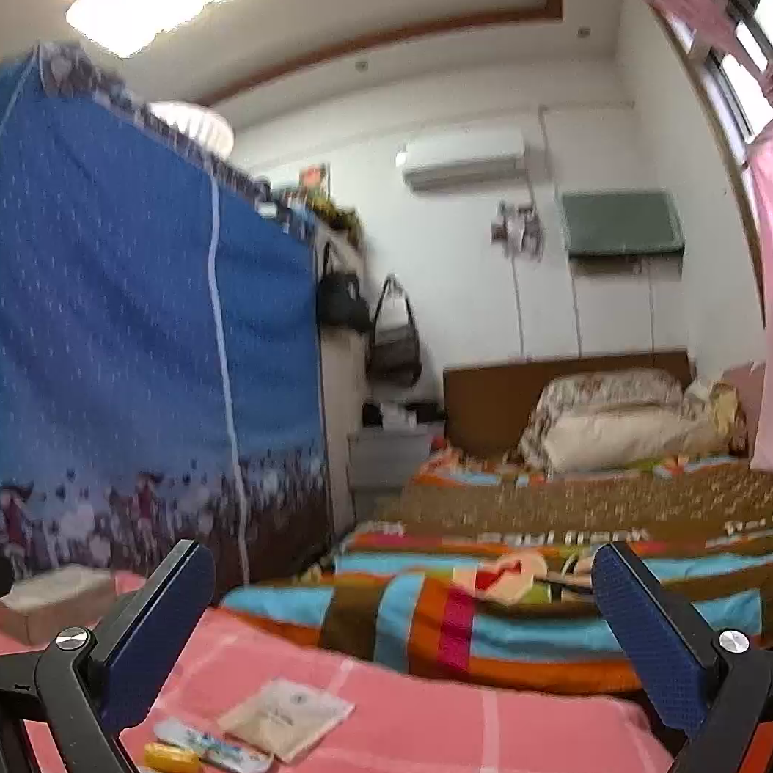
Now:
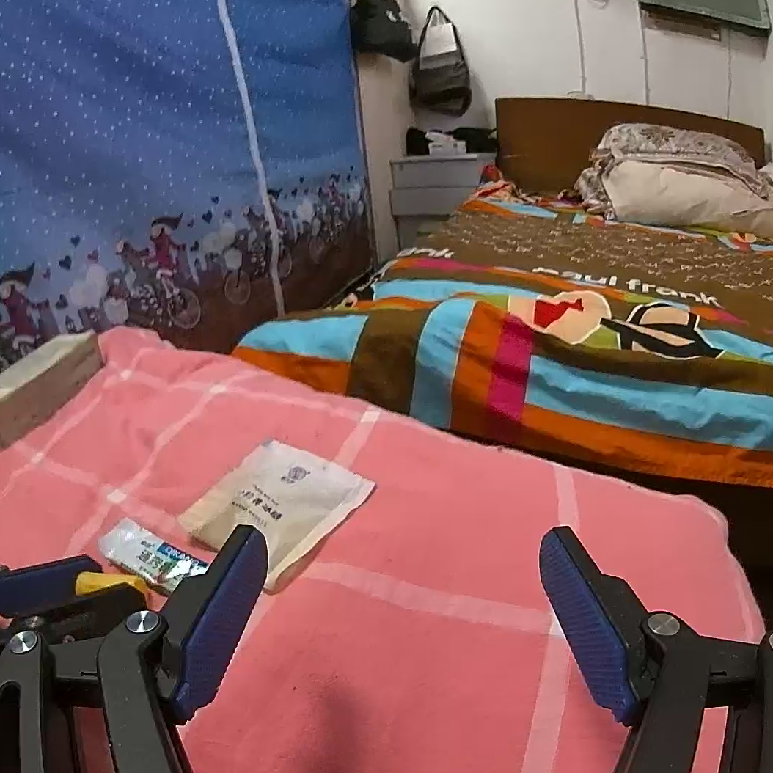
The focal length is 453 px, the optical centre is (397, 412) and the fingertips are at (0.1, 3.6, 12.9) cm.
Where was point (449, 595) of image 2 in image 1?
[413, 762]
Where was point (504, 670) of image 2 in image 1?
out of view
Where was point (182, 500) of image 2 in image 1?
[214, 710]
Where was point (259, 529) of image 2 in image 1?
[278, 729]
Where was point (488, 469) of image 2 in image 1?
[434, 696]
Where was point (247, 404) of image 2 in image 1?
[255, 653]
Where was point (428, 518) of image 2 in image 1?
[394, 724]
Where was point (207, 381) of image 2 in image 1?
[216, 633]
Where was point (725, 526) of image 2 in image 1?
[633, 710]
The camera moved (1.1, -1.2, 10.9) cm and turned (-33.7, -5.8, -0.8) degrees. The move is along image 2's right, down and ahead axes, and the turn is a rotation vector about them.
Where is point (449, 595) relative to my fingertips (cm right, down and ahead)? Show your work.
Match in image 1: (413, 762)
Lens distortion: too large to triangulate
Depth ≈ 15.1 cm
Right of the camera ≈ 1.9 cm
Down from the camera ≈ 6.5 cm
Offset = (right, down, depth) - fingertips = (1.9, 6.5, 15.1) - (0.1, 3.6, 12.9) = (1.8, 2.9, 2.2) cm
Is that point where the fingertips would close? no
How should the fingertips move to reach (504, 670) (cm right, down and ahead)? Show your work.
Match in image 1: out of view, so can't triangulate
Depth ≈ 12.5 cm
Right of the camera ≈ 3.5 cm
Down from the camera ≈ 8.3 cm
Offset = (right, down, depth) - fingertips = (3.5, 8.3, 12.5) - (0.1, 3.6, 12.9) = (3.4, 4.7, -0.4) cm
Is that point where the fingertips would close? no
